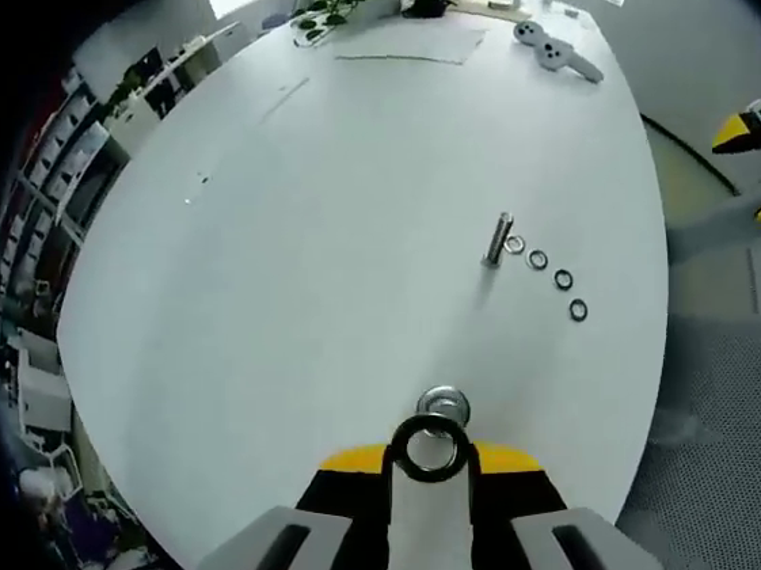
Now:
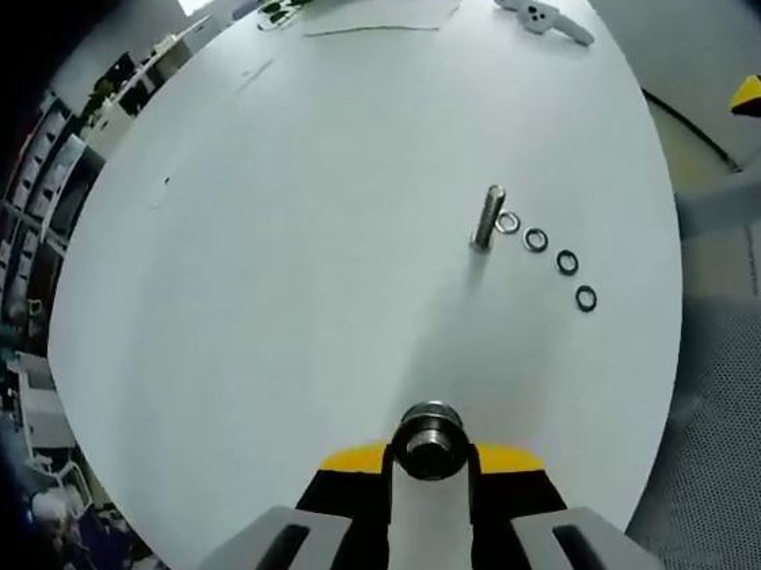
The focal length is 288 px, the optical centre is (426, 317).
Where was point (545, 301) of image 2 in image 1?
[544, 313]
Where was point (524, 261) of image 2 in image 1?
[527, 277]
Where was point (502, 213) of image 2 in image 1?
[510, 236]
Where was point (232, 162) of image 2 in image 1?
[267, 172]
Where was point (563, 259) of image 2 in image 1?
[560, 277]
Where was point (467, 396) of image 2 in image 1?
[473, 390]
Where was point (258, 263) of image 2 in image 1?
[292, 266]
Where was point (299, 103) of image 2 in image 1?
[331, 124]
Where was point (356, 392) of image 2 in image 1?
[376, 383]
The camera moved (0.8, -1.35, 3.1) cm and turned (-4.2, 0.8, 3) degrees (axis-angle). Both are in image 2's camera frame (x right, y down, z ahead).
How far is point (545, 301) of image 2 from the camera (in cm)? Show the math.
Same point in image 1: (544, 313)
Lens distortion: too large to triangulate
Estimated depth ≈ 18.2 cm
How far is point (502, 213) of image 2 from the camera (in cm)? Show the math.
Same point in image 1: (510, 236)
Lens distortion: too large to triangulate
Estimated depth ≈ 19.4 cm
